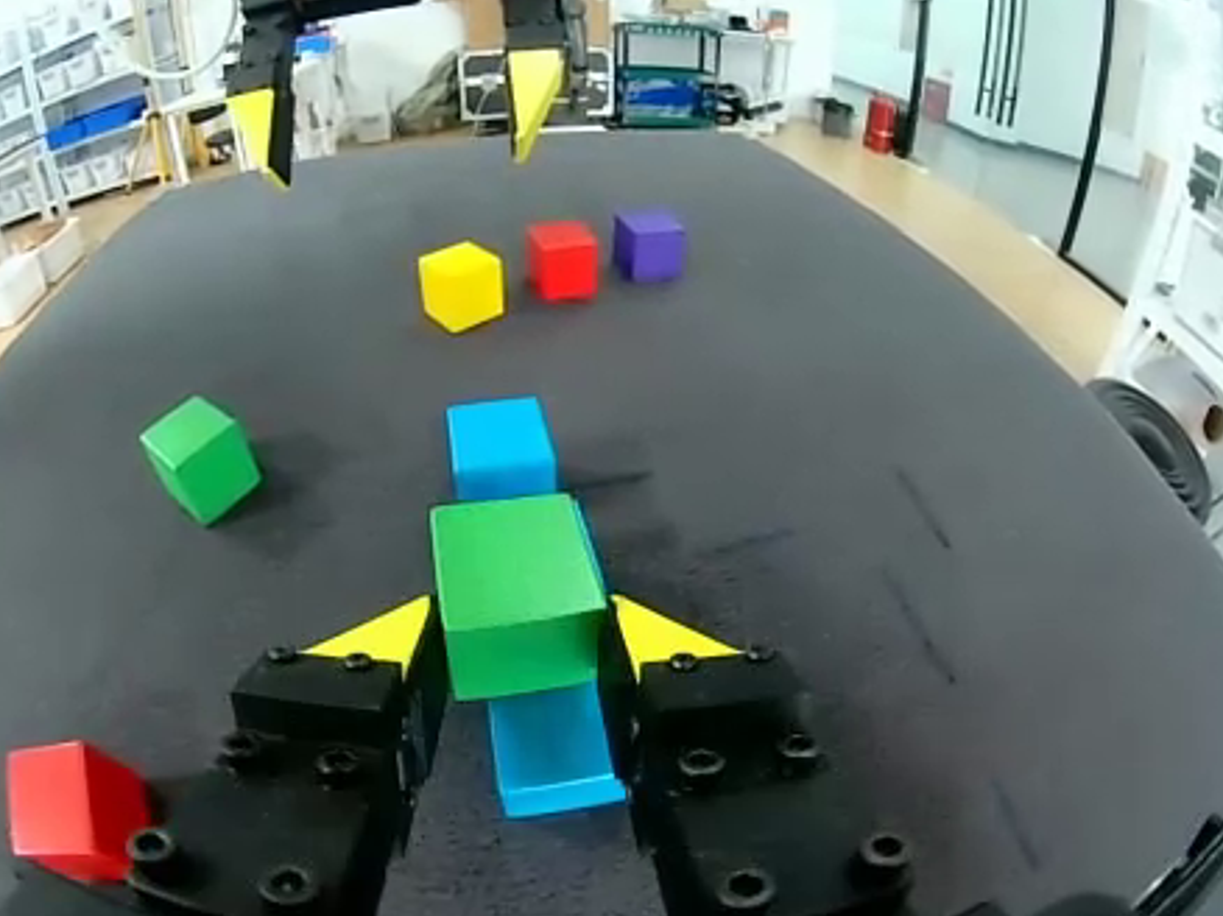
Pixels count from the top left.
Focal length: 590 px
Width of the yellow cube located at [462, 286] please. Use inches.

1.6

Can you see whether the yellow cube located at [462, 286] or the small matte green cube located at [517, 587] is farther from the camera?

yellow cube

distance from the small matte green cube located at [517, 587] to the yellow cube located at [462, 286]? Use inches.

7.8

